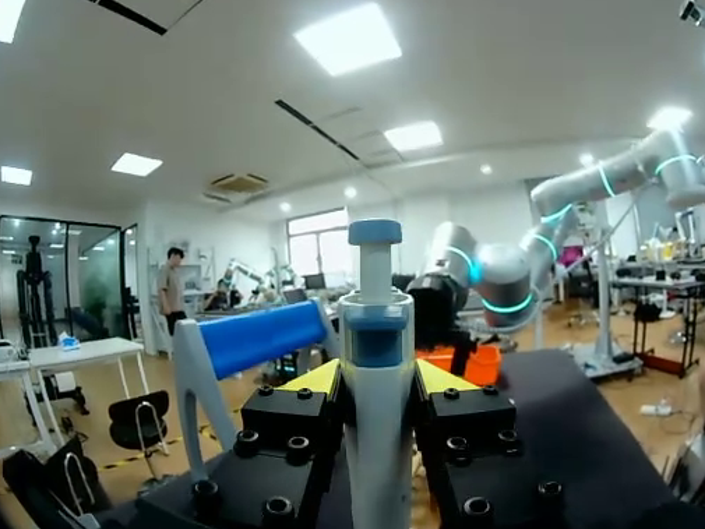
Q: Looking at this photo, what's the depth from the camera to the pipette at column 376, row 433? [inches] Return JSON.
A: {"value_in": 3.4}
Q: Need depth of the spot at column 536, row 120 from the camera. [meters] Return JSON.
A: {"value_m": 2.743}
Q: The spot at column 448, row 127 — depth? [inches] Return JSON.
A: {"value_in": 120.9}
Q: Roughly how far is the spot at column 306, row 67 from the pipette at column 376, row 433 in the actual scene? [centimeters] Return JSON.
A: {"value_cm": 244.0}
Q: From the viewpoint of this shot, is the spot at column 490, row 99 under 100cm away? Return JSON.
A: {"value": false}
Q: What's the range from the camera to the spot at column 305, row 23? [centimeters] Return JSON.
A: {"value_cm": 142.9}
